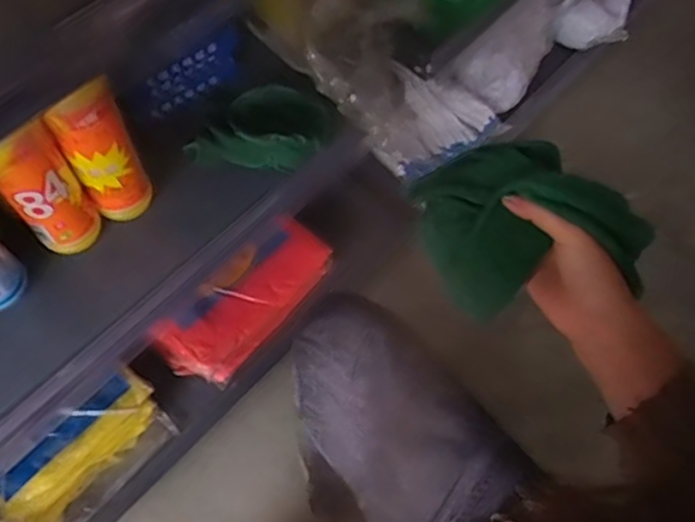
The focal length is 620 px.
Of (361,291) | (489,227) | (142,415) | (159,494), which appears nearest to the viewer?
(489,227)

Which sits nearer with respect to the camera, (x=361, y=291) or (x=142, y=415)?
(x=142, y=415)

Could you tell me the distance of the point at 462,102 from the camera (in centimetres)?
96.8

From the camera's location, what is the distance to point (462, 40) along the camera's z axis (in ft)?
2.98

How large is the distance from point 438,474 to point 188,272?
0.44 metres

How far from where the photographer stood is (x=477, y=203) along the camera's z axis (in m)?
0.48

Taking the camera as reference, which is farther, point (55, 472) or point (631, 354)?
point (55, 472)

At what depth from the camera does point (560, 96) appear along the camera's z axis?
1.34 m

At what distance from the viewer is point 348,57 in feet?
2.12

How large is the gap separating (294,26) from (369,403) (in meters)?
0.39

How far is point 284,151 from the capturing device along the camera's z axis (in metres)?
0.63

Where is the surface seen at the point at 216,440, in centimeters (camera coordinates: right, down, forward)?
(-20.3, 27.9, 96.0)

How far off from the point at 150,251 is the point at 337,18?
1.059 ft

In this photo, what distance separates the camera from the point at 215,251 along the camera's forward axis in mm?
836

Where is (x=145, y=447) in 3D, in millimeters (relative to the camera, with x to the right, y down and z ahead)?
(-258, 238, 788)

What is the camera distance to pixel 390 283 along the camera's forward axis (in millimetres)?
1103

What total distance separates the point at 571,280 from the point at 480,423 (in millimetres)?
190

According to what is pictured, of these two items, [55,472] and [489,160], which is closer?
[489,160]

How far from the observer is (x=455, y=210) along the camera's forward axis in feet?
1.58

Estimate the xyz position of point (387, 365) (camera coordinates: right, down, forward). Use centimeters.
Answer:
(3.4, 9.0, 53.2)

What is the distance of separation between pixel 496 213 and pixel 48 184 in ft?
1.18

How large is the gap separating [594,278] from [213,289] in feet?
1.77

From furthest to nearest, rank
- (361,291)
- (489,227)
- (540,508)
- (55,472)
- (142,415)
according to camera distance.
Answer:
(361,291) → (142,415) → (55,472) → (540,508) → (489,227)
